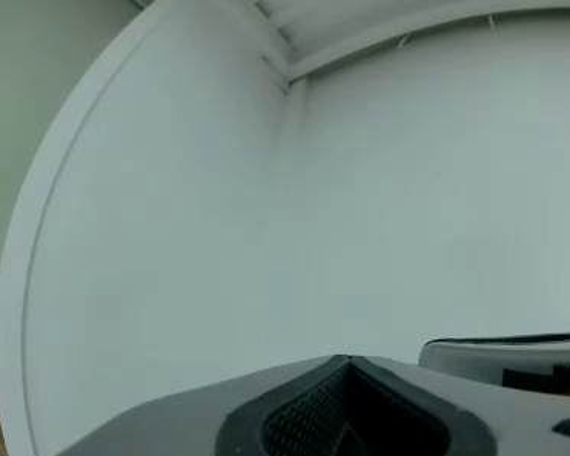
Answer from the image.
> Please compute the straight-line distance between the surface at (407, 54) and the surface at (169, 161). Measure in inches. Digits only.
57.8
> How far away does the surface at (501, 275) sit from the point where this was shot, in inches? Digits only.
22.2
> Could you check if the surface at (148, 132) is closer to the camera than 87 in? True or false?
True.
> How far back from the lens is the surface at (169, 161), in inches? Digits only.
38.1
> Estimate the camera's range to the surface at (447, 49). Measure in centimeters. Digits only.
97.4
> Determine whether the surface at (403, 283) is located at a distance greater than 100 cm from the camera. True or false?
False.
